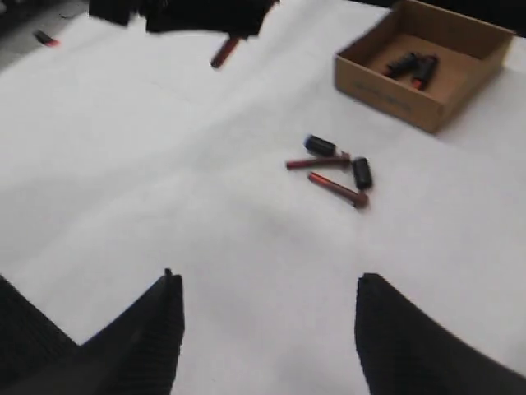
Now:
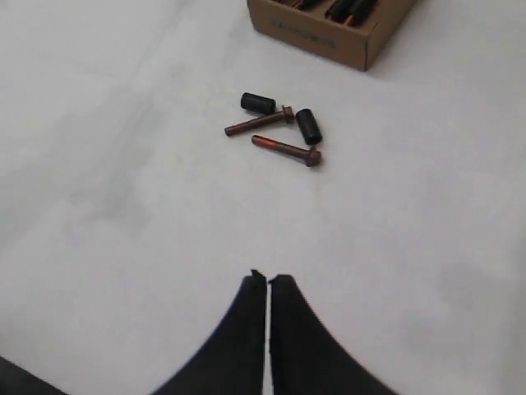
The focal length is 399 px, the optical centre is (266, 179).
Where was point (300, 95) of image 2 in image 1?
[362, 144]
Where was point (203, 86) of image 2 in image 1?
[274, 123]
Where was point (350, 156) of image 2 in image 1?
[395, 207]
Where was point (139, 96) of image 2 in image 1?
[217, 121]
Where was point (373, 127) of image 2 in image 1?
[421, 185]
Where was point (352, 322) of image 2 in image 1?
hidden
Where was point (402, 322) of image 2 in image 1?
hidden
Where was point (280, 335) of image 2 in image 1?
on the gripper
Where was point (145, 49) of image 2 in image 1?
[230, 84]
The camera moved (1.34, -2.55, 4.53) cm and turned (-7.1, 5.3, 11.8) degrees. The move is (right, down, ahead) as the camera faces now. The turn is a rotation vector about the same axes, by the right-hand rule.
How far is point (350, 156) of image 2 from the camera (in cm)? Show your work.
Same point in image 1: (395, 207)
Lens distortion: small
Corrected for the turn = (395, 207) rotated by (7.1, -5.3, -11.8) degrees = (354, 135)
Parallax in y = 135 - 156 = -21 px
Pixels from centre = 135 - 179 = -44 px
Depth = (focal length × move down - pixels from centre × move ahead) / parallax = (399 × (-2.55) - (-44) × 4.53) / (-21) = (-1017.45 - (-199.32)) / (-21) = -818.13 / (-21) = 39.0 cm
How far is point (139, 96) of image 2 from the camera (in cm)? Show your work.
Same point in image 1: (217, 121)
Lens distortion: small
Corrected for the turn = (217, 121) rotated by (7.1, -5.3, -11.8) degrees = (161, 84)
Parallax in x = 161 - 139 = 22 px
Pixels from centre = 161 - 266 = -105 px
Depth = (focal length × move right - pixels from centre × move ahead) / parallax = (399 × 1.34 - (-105) × 4.53) / 22 = (534.66 - (-475.65)) / 22 = 1010.31 / 22 = 45.9 cm
